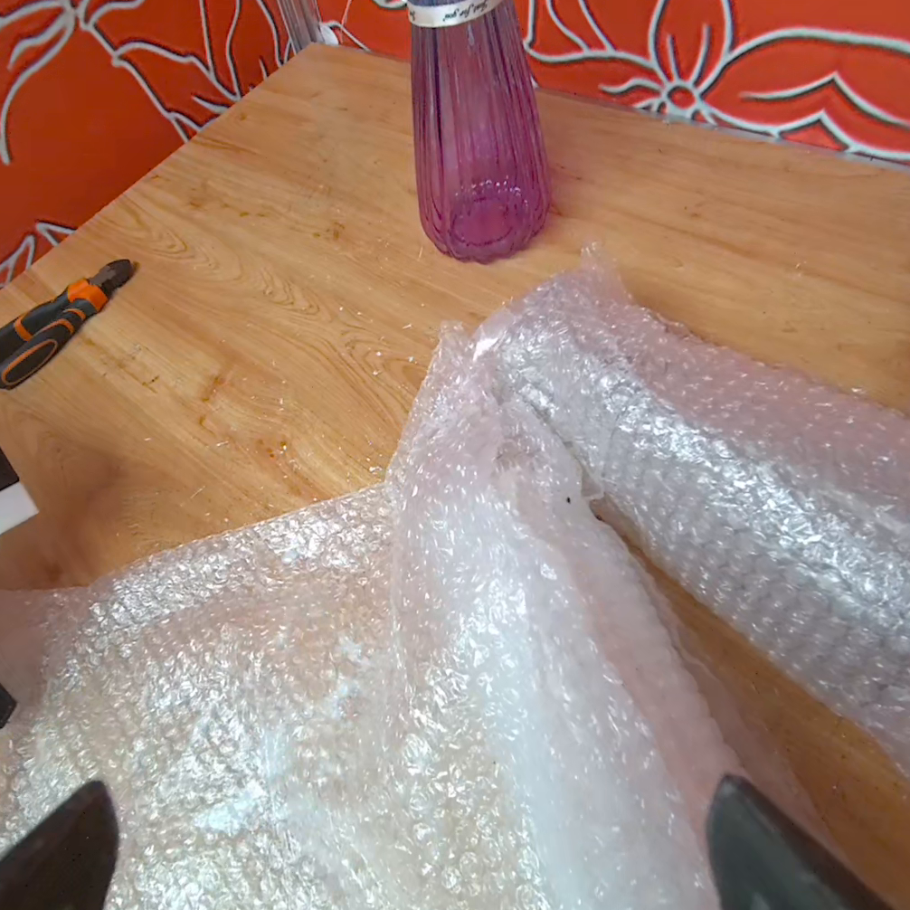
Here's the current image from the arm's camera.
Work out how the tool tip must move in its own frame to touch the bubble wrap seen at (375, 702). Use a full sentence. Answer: Measured from the fingertips in the end effector's frame, the bubble wrap seen at (375, 702) lies 24 millimetres to the left, 166 millimetres down and 179 millimetres forward.
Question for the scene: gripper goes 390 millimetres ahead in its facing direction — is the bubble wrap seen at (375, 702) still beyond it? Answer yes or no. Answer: no
